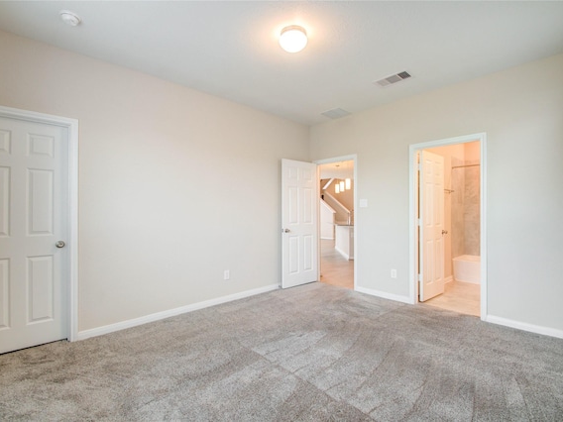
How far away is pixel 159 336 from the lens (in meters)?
2.80

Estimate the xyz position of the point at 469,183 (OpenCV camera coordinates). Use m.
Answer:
(3.54, -0.51, 5.19)

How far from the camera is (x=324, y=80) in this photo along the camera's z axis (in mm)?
3250

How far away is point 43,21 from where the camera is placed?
2.28 meters

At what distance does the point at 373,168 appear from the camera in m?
4.14

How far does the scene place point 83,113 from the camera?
9.07 ft

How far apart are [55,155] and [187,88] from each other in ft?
5.28

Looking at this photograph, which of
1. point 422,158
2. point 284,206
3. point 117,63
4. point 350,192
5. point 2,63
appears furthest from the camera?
point 350,192

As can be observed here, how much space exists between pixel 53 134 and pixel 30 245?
1.06 m

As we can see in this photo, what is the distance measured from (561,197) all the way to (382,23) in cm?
242

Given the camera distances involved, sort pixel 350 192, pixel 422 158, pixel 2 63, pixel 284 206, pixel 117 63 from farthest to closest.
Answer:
1. pixel 350 192
2. pixel 284 206
3. pixel 422 158
4. pixel 117 63
5. pixel 2 63

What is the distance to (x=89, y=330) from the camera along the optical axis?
2762 millimetres

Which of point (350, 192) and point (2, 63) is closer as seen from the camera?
point (2, 63)

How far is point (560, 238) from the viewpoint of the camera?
8.85 ft

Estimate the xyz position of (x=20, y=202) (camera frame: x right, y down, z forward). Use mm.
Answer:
(-2345, -76, 2523)

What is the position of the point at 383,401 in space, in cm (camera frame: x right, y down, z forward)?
(67, 125, 181)

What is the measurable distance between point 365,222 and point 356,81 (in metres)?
1.98

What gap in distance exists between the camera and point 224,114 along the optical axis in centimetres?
384

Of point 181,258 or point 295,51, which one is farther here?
point 181,258

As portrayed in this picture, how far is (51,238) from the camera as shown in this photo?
105 inches

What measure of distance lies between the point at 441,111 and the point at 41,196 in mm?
4479

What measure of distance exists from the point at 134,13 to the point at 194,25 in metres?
0.45

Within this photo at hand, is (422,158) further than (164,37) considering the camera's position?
Yes
